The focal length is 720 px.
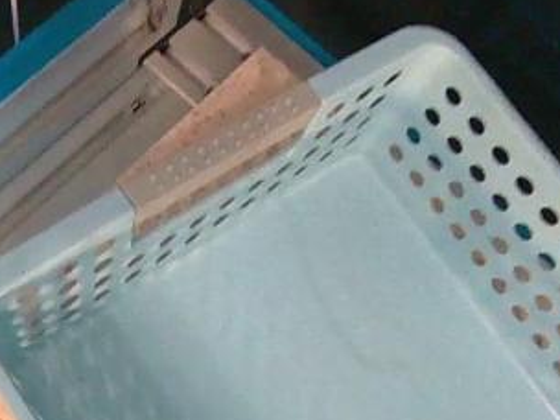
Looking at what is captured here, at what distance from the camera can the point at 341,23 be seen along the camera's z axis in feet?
1.247

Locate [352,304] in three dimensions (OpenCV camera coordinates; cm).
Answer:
(3.2, 4.2, 31.9)

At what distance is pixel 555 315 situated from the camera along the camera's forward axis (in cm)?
30.8

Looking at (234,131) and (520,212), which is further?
(520,212)

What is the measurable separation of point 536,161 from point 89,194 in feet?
0.620

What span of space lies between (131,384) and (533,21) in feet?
0.720

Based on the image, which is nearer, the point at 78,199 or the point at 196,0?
the point at 78,199

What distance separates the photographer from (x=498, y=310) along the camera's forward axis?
0.329 meters

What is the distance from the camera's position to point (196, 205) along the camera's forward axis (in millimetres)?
262

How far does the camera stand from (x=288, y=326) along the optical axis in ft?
1.008

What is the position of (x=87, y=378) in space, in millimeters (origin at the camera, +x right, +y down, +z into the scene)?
(-76, 67, 275)

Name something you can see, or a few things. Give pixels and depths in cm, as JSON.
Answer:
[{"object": "pale blue basket", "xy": [168, 240], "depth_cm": 27.4}]

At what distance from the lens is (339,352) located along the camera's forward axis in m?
0.308

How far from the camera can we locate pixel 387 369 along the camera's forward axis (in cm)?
31.1

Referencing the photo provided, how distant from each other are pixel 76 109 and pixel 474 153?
0.600ft

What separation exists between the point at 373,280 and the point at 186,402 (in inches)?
3.98

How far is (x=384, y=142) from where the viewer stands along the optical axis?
1.104 feet
